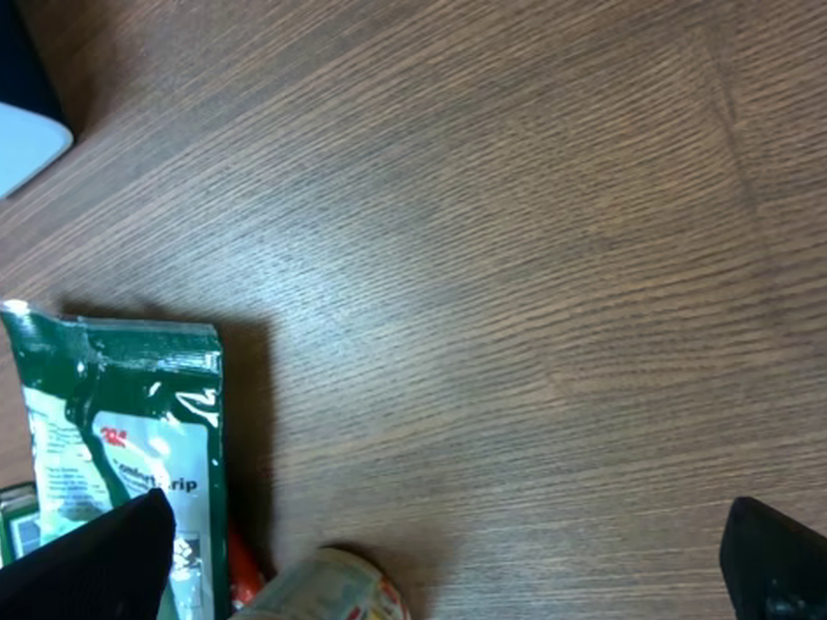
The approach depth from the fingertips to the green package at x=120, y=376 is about 14.1cm.
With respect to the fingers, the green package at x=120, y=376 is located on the left.
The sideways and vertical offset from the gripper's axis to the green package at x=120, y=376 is 14.4cm to the left and 5.6cm down.
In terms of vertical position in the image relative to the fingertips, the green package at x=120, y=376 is further up.
